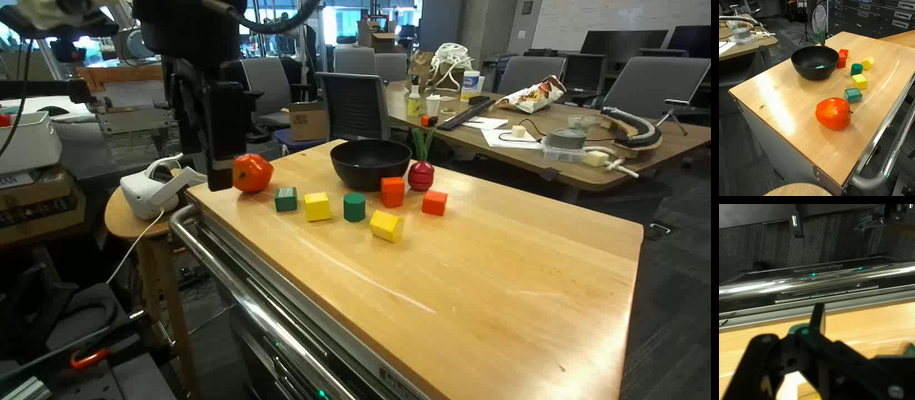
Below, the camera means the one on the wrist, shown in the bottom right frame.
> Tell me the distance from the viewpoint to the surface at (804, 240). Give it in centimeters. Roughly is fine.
112 cm
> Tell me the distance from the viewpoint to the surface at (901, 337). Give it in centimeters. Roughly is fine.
33 cm
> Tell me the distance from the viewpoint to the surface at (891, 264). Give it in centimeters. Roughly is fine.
33 cm
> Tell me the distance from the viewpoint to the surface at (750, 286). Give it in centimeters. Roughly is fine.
33 cm
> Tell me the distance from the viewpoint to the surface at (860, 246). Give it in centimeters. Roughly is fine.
114 cm
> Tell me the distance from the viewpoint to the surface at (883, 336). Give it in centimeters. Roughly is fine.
33 cm
